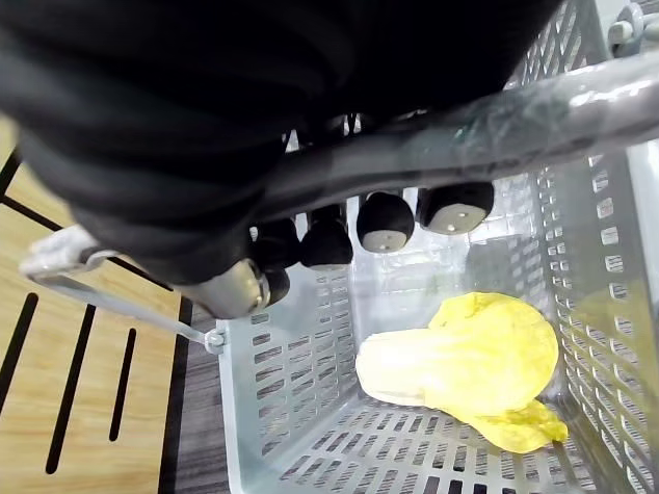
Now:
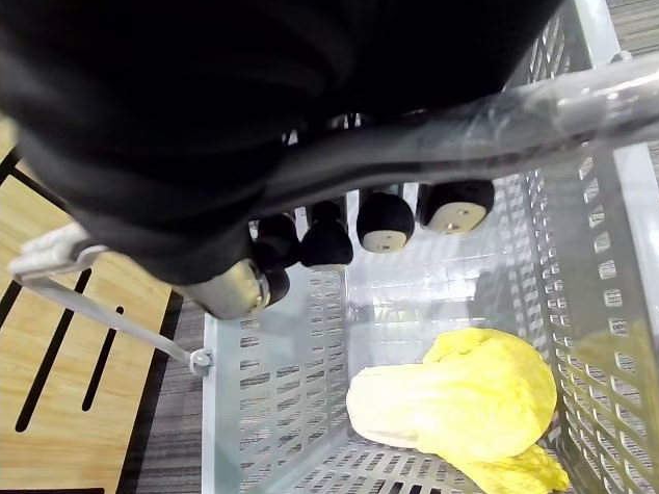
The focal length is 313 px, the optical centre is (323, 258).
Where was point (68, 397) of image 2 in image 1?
[94, 430]
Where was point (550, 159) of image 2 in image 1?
on the gripper
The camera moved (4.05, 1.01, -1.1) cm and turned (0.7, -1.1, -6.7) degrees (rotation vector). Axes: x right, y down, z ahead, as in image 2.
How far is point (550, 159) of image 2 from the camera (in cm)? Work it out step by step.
In image 1: it moves with the camera, so can't triangulate
Depth by eye ≈ 6.3 cm
